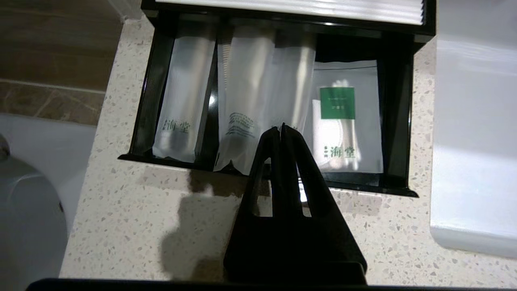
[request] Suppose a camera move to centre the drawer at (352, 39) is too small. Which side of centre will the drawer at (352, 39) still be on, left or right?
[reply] Right.
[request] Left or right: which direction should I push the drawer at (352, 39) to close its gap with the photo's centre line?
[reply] Left.
